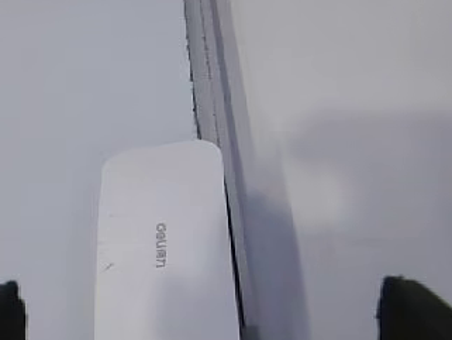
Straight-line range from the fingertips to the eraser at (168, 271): 182 mm.
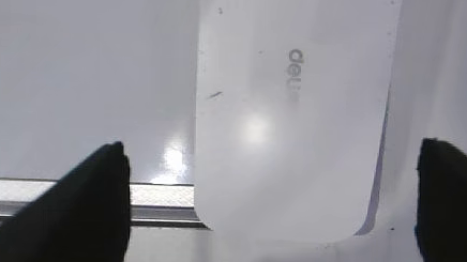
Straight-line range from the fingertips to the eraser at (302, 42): 54 mm.
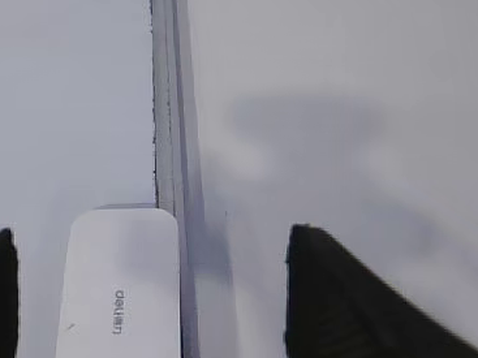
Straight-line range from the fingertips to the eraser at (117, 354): 205 mm.
